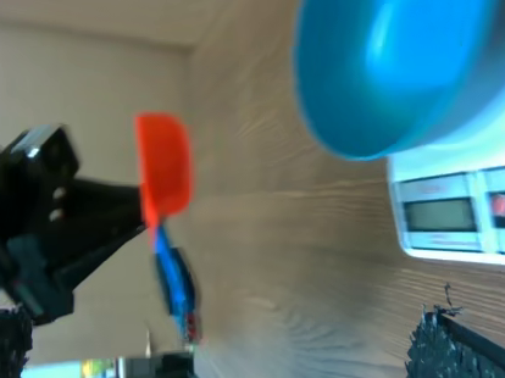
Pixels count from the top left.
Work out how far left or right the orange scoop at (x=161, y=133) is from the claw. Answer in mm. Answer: left 35mm
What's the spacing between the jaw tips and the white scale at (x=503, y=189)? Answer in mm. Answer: 232mm
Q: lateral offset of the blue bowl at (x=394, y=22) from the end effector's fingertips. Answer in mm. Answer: right 128mm
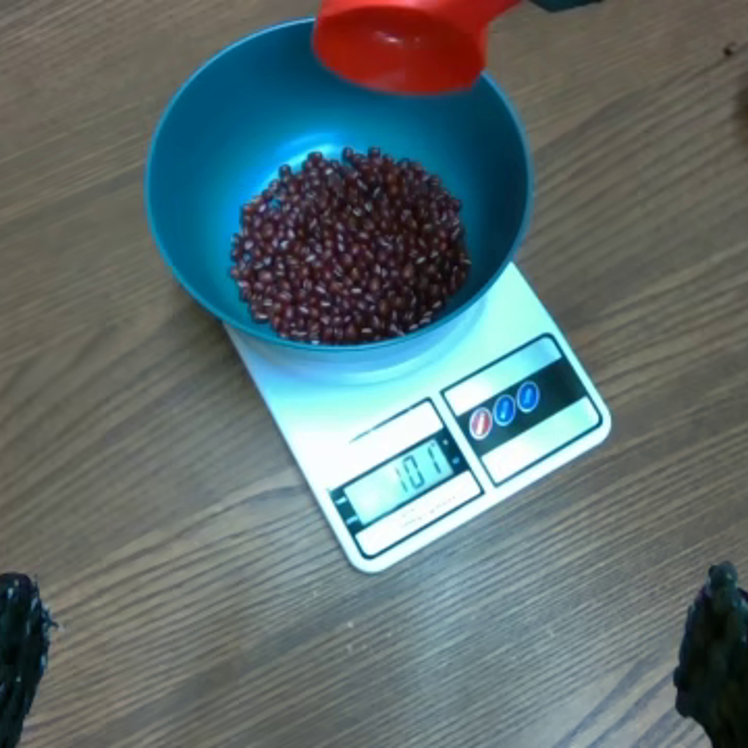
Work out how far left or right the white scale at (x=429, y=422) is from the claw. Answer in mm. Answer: right 27mm
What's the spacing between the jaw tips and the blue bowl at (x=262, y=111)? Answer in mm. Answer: 303mm
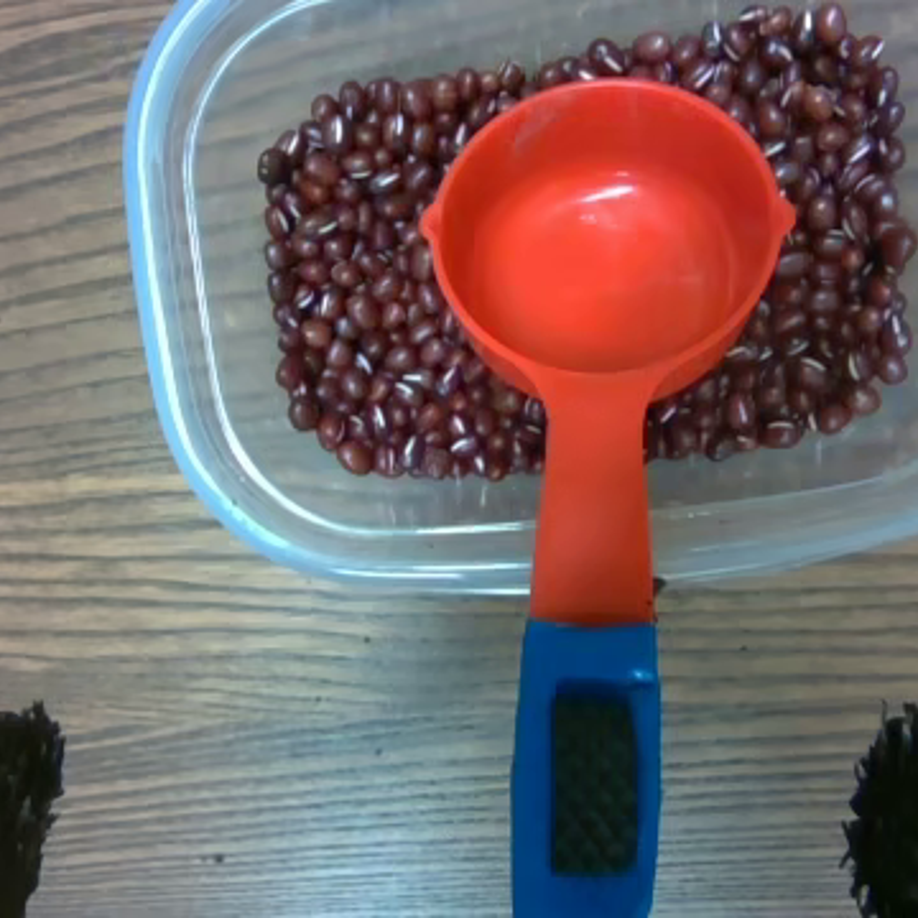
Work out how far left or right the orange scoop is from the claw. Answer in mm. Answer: right 28mm
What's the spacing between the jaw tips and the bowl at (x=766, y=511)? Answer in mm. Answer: 76mm
